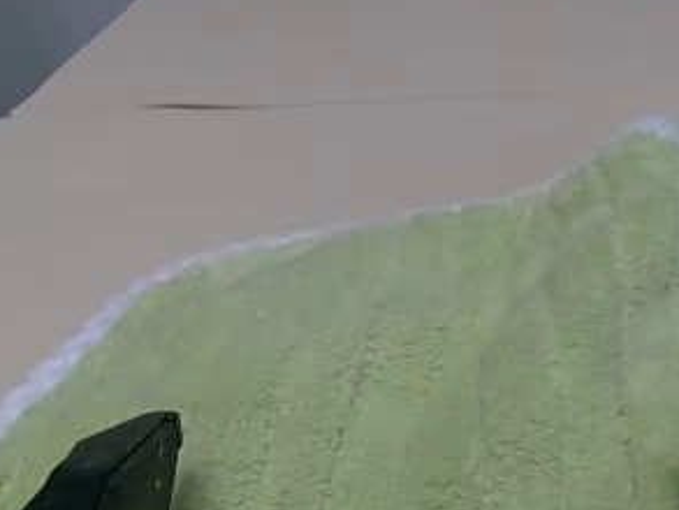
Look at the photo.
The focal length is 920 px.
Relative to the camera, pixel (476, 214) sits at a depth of 21.1 cm.
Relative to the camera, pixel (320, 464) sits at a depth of 14.3 cm.
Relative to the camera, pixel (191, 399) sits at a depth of 16.4 cm.
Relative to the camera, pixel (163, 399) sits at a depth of 16.6 cm.
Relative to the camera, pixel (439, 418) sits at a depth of 14.9 cm.
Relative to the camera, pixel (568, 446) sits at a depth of 13.9 cm.
